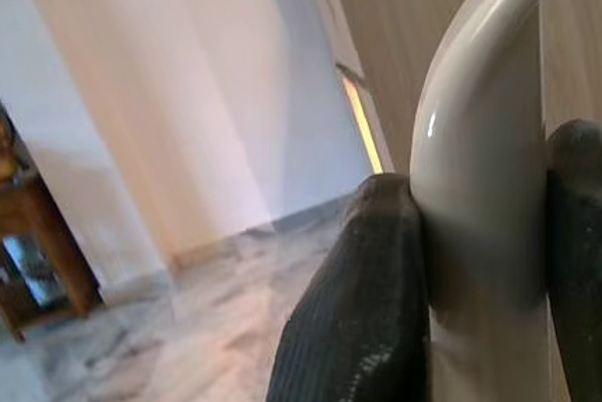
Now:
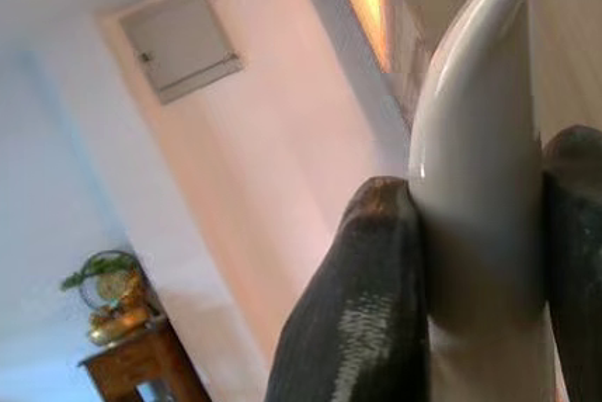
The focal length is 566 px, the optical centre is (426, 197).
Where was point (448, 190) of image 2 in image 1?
moved
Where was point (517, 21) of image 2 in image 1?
on the gripper
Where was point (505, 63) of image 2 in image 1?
on the gripper
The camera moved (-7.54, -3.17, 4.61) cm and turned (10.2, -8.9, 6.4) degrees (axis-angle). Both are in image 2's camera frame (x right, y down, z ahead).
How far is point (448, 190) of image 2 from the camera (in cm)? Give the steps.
Same point in image 1: it moved, so can't triangulate
Depth ≈ 8.1 cm
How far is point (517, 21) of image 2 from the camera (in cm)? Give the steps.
Same point in image 1: it moves with the camera, so can't triangulate
Depth ≈ 7.2 cm
